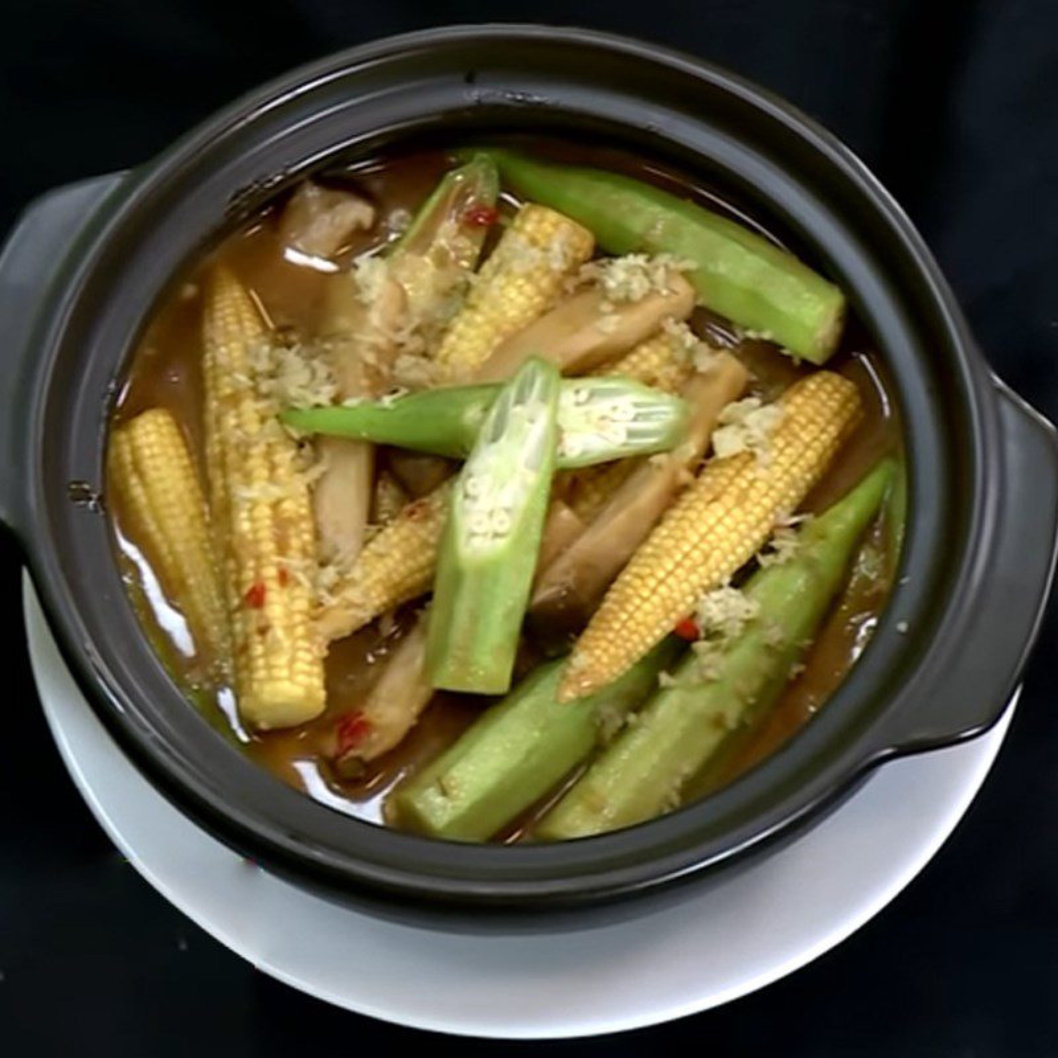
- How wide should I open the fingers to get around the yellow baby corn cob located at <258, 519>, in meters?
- around 0.019 m
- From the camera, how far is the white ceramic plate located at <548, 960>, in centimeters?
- around 56.2 cm
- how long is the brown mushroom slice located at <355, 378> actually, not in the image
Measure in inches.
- around 2.2 in
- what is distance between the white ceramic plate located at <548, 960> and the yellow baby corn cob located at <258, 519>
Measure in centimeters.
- around 10.4 cm
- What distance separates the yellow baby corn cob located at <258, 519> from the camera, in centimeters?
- around 55.4 cm
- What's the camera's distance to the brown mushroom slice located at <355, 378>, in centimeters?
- around 56.5 cm
